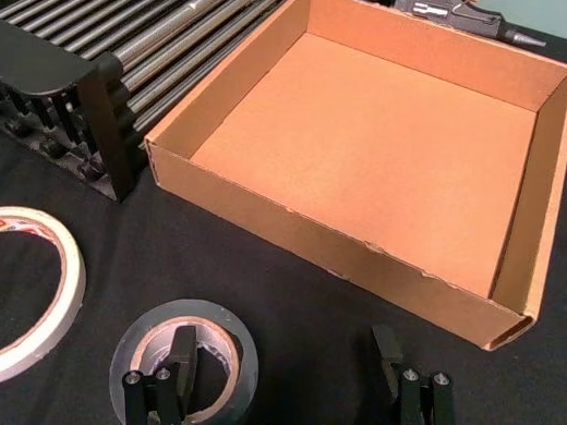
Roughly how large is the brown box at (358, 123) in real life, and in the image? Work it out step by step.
Actual span ≈ 19.9 cm
Edges: (227, 58), (555, 220)
Span in the image = √((555 - 227)² + (220 - 58)²) = 366 px
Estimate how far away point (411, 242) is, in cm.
23.8
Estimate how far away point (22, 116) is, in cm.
25.7
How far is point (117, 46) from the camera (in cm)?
32.8
